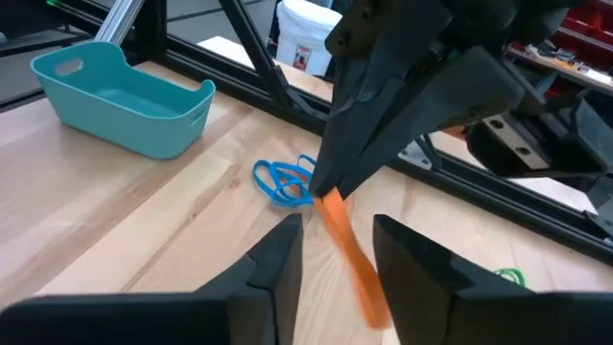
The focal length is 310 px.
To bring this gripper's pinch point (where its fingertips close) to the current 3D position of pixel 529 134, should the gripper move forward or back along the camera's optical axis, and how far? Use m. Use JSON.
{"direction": "forward", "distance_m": 0.034}

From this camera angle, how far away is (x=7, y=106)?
12.47 inches

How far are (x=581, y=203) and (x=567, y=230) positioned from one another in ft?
0.454

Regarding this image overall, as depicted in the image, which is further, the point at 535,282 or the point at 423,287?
the point at 535,282

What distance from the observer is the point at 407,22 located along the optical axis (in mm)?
108

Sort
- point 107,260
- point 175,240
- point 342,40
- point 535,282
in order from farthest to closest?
point 535,282 → point 175,240 → point 107,260 → point 342,40

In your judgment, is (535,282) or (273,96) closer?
(535,282)

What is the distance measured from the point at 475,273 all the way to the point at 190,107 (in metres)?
0.365

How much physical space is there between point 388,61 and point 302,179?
24.2 centimetres

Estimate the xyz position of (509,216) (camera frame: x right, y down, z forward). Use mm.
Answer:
(272, 57, 416)

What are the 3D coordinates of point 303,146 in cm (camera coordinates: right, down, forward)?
(-0.6, -3.7, 41.4)

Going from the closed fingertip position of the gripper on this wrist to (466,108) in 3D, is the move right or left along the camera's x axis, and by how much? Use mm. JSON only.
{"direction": "right", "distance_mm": 50}

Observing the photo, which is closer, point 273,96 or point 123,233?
point 123,233

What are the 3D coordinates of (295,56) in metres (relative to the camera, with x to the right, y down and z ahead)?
(-0.081, -0.789, 2.083)

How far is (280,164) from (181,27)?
2.439m

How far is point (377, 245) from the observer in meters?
0.094

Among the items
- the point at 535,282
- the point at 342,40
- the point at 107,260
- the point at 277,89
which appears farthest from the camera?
the point at 277,89

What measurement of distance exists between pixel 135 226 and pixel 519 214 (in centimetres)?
45.6

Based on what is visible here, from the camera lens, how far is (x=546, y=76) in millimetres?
2430

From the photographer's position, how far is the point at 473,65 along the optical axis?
11.1 centimetres

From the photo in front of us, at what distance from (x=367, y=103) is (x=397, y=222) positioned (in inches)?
1.75

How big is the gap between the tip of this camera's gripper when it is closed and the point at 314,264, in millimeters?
182

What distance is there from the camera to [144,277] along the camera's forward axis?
229 mm

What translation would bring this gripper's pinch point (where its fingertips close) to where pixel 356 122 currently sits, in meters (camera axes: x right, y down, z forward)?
(0.007, -0.037, 0.004)

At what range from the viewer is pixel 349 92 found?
0.427 ft

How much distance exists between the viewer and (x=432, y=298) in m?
0.063

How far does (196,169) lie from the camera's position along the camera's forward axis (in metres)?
0.328
